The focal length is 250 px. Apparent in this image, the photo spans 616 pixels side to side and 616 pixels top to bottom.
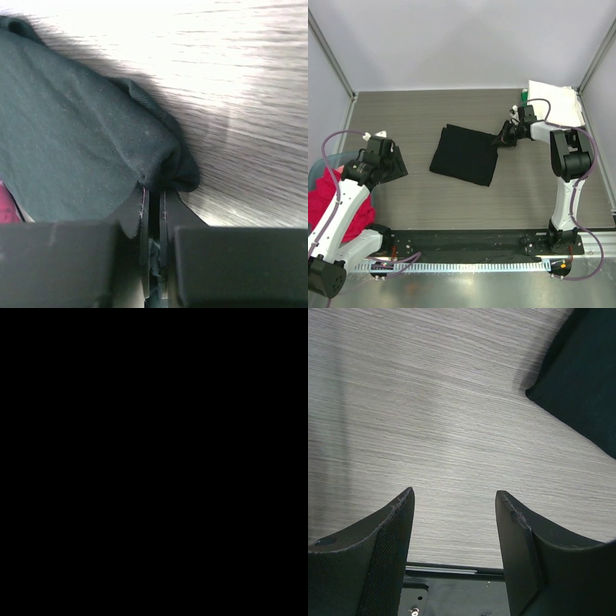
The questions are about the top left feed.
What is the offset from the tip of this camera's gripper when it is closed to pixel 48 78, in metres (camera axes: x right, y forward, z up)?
(-0.070, 0.015, 0.067)

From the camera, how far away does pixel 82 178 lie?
0.191 meters

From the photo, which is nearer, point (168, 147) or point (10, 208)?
point (168, 147)

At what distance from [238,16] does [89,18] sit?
0.293 ft

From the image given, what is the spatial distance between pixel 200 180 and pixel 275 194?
38 millimetres

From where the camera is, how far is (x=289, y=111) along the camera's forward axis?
85 mm

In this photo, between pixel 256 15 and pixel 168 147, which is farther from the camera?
pixel 168 147

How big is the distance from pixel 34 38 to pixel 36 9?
19 millimetres

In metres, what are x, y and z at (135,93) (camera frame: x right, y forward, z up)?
(-0.009, 0.127, 0.030)

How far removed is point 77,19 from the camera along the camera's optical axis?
0.483ft

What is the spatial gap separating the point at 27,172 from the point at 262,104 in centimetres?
23.6

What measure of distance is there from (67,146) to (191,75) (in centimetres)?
11.4

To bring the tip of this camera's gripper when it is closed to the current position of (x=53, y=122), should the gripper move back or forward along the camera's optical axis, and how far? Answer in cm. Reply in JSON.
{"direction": "forward", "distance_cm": 3.2}

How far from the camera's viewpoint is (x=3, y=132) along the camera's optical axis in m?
0.246

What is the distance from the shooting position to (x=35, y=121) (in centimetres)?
19.8

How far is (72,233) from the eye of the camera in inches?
1.35

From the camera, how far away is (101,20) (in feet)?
0.436

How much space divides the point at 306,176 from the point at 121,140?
0.277 ft

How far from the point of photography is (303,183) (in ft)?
0.299

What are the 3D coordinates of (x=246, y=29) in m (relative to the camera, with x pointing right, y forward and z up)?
(0.031, 0.084, 0.043)

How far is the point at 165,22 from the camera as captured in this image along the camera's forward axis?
0.346 feet

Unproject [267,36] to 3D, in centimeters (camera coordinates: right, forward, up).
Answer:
(3.7, 8.0, 3.8)

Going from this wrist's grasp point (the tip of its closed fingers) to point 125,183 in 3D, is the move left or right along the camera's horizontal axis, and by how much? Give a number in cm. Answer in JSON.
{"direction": "left", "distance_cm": 2.0}

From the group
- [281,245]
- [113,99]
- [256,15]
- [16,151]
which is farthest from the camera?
[16,151]

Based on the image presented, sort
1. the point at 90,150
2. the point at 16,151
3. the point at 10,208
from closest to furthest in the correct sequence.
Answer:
the point at 90,150 < the point at 16,151 < the point at 10,208

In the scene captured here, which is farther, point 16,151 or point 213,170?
point 16,151

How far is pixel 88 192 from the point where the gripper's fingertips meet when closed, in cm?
7.0
